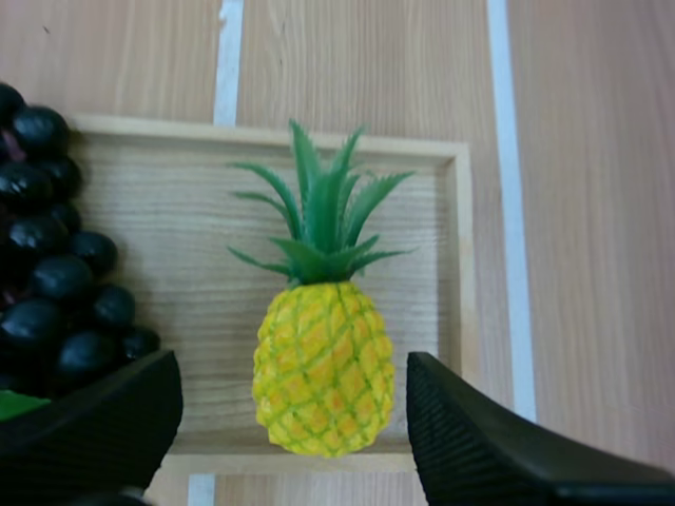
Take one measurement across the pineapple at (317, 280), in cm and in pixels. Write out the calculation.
Real span ≈ 10.8 cm
Edge pixels: (309, 454), (323, 167)
Apparent span = √((323 - 309)² + (454 - 167)²) = 287 px
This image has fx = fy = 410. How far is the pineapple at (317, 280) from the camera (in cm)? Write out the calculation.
Depth = focal length × real span / apparent span = 410 × 10.8 / 287 = 15.4 cm
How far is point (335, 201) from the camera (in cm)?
16.0
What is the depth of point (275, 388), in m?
0.148
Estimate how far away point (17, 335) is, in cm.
14.4
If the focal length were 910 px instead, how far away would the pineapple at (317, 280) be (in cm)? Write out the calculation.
Depth = focal length × real span / apparent span = 910 × 10.8 / 287 = 34.2 cm
